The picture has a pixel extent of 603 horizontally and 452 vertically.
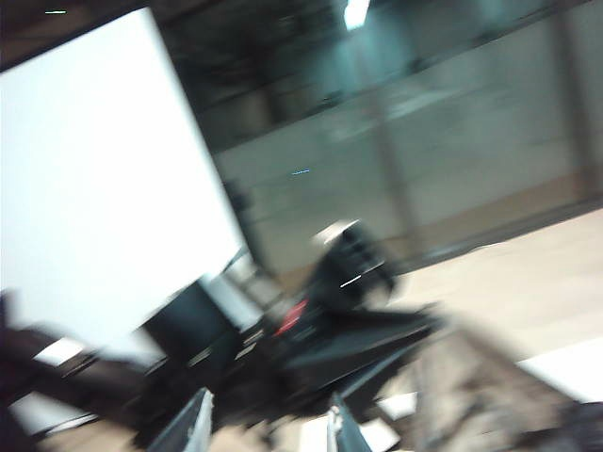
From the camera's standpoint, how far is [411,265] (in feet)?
9.05

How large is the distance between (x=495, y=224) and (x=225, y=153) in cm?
176.7

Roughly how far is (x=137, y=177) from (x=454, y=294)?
1854 mm

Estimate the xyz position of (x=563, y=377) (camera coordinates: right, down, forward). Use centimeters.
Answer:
(36.9, 21.9, 61.8)

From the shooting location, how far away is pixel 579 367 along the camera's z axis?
2.043 feet

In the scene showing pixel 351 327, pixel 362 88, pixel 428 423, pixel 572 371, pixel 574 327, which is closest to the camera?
pixel 428 423

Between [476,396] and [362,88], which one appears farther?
[362,88]

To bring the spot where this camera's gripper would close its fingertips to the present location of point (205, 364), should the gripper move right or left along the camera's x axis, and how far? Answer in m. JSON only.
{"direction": "left", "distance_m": 0.062}

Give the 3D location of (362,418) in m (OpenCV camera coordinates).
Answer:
(0.031, 0.110, 0.243)

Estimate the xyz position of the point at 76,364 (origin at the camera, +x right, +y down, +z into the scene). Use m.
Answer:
(-0.196, 0.119, 0.366)

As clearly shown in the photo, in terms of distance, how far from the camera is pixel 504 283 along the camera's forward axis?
2.21 metres

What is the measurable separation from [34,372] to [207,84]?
2.60 m

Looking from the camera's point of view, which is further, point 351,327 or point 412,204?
point 412,204

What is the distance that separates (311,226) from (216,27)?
4.451ft

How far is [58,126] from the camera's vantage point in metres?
0.92

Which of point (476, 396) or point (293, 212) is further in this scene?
point (293, 212)

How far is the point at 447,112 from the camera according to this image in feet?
8.36

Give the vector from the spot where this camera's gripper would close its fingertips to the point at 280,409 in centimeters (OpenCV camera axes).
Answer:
(-0.8, 8.1, 17.9)

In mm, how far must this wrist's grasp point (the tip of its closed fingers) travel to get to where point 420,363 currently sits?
127

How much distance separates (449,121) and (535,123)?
19.03 inches

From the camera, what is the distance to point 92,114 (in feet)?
3.01

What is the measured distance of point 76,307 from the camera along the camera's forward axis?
1.00 m

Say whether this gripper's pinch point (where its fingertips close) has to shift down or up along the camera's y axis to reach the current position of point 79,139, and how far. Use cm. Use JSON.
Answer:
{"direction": "up", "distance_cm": 22.0}

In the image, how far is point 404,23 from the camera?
2483mm

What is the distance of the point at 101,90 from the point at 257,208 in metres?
1.93

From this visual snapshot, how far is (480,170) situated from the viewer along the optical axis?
8.591ft

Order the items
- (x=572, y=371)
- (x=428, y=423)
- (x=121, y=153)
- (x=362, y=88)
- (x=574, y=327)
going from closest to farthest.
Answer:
(x=428, y=423), (x=572, y=371), (x=121, y=153), (x=574, y=327), (x=362, y=88)
